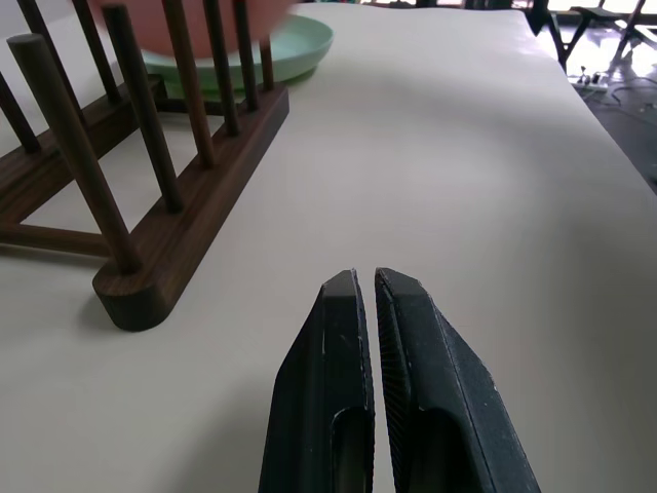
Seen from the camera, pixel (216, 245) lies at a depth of 0.187 m.
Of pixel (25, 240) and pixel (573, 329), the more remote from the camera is pixel (25, 240).
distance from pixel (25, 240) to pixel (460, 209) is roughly 0.204 m
